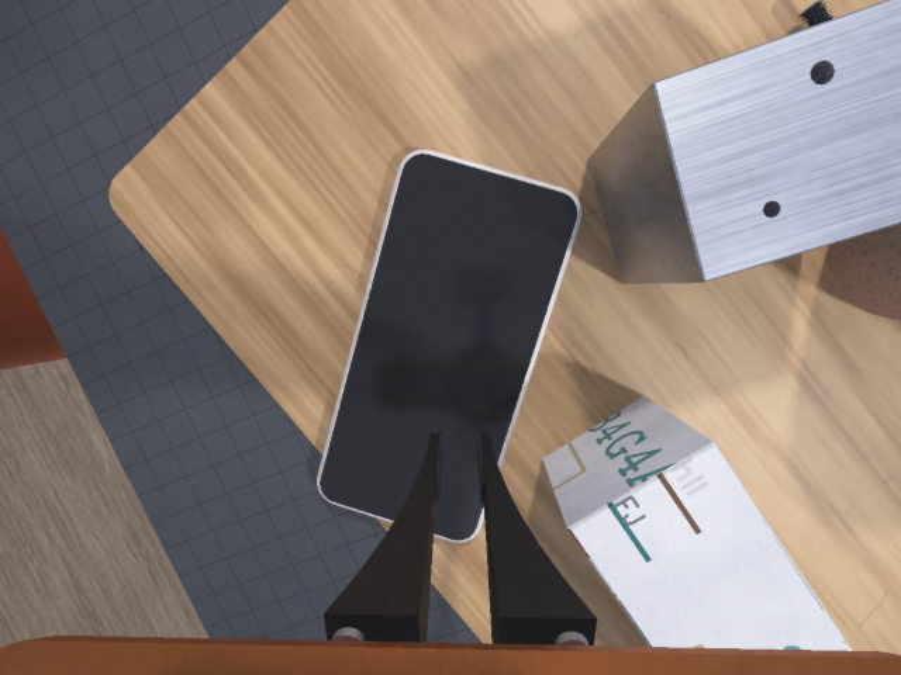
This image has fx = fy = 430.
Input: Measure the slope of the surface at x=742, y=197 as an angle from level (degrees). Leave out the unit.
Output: 0
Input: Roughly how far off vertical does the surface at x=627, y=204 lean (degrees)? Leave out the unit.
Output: 0
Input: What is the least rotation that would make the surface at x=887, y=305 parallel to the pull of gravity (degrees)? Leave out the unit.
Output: 8
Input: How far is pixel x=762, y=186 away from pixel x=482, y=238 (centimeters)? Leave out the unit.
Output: 9.0
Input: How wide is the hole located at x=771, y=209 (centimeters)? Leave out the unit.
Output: 0.4
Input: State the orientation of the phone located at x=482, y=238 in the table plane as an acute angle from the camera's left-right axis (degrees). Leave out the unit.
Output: 74
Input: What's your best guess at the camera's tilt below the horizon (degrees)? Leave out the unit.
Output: 82
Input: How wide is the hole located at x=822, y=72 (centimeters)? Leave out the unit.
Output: 0.5
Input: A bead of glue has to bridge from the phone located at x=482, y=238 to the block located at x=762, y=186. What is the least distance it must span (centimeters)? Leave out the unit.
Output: 0.9
